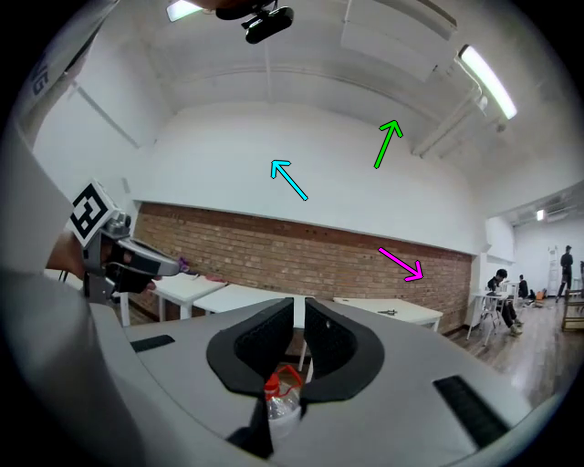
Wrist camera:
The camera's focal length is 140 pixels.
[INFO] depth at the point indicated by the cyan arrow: 4.2 feet
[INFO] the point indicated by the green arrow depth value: 4.7 feet
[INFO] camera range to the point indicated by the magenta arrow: 4.4 feet
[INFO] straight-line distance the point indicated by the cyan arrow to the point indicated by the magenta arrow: 7.2 feet
